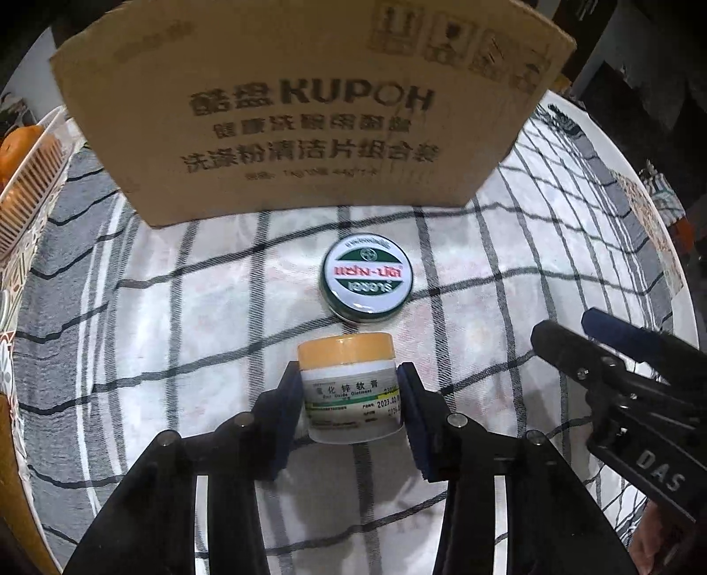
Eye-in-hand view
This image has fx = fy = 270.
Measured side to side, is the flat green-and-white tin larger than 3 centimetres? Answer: yes
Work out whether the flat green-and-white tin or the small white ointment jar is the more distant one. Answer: the flat green-and-white tin
